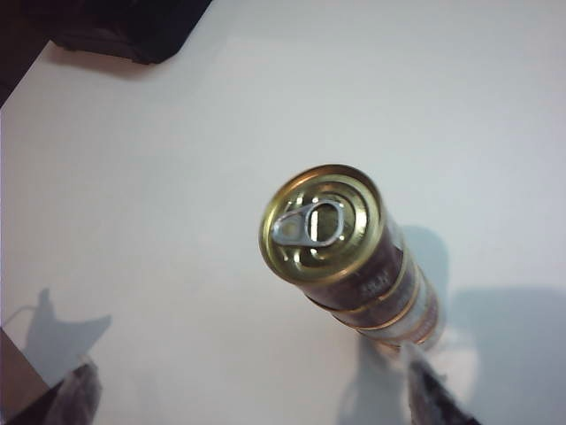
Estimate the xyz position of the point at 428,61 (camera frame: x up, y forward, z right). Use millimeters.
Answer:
(144, 389, 135)

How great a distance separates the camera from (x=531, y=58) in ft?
1.123

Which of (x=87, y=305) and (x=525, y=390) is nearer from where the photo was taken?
(x=525, y=390)

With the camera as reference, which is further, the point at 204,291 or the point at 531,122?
the point at 204,291

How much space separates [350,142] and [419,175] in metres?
0.079

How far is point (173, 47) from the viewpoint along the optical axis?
58.4cm

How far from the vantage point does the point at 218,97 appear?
51.0 cm

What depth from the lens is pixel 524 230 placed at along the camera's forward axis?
0.957 feet

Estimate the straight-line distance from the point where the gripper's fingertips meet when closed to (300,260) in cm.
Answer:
6.8

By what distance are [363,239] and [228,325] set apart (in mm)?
252

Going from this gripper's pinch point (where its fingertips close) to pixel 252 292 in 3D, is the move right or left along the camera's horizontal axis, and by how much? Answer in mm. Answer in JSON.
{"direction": "left", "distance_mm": 24}

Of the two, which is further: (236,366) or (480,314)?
(236,366)

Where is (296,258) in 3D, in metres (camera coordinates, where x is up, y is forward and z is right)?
(-0.019, 0.162, 0.003)

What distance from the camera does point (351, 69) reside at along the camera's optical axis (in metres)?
0.429

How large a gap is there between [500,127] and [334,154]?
0.143 m

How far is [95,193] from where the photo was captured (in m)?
0.545

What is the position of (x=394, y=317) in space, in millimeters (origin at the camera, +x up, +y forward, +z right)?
(-54, 204, 54)

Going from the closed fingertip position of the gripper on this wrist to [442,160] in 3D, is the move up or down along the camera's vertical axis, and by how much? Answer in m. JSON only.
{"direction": "up", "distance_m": 0.080}

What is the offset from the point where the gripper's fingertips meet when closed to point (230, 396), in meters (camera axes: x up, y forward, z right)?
(-0.119, 0.246, -0.040)

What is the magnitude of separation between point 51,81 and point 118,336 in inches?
22.04

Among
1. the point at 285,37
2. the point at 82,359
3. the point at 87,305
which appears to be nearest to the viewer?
the point at 82,359

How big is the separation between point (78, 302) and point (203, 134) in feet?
0.811

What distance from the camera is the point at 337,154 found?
1.288ft

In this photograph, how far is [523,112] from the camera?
0.327 m

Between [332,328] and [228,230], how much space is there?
15.1 cm

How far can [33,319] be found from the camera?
0.497 metres

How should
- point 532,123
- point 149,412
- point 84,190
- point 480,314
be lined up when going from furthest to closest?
point 84,190 → point 149,412 → point 532,123 → point 480,314
